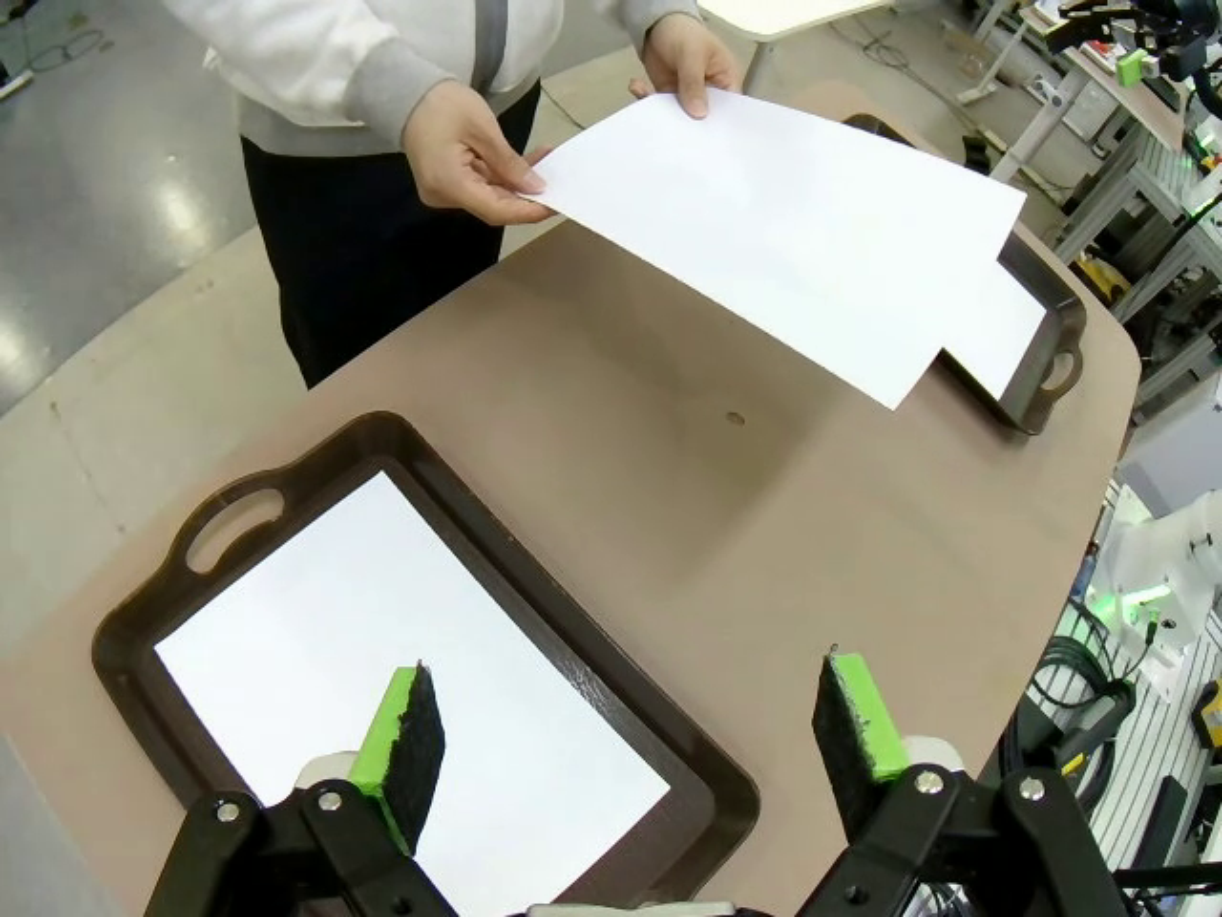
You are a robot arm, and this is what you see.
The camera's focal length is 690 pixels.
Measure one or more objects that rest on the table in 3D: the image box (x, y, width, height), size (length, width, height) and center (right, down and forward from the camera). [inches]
- brown plastic tray: [94, 413, 666, 494], [16.4, 11.6, 0.9], [-5.4, 7.0, 15.8] in

